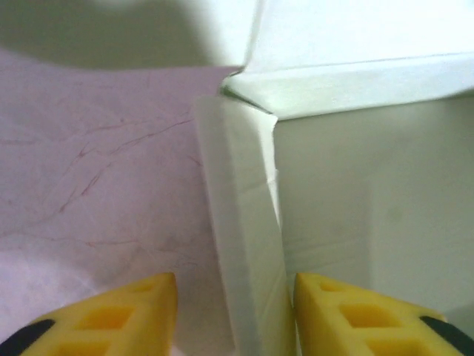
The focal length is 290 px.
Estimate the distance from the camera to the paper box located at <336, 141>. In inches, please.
4.1 inches

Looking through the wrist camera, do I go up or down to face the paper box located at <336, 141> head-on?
Up

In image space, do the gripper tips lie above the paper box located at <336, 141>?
No

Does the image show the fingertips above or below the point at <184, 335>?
Above

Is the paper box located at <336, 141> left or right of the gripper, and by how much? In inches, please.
Right 1.4 inches

